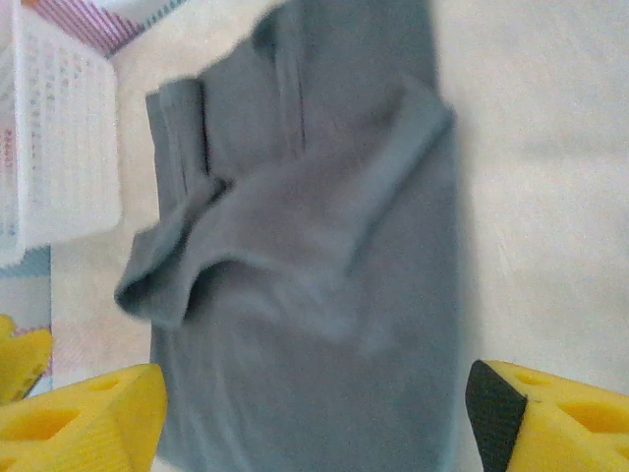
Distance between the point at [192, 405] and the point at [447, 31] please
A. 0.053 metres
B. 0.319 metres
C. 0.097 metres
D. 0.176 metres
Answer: B
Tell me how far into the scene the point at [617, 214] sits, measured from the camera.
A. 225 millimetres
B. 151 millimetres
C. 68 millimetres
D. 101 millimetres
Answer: B
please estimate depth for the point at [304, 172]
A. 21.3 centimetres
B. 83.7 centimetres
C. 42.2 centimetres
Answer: A
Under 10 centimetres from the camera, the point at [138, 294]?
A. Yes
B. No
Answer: B
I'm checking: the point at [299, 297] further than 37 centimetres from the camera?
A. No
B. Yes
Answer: A
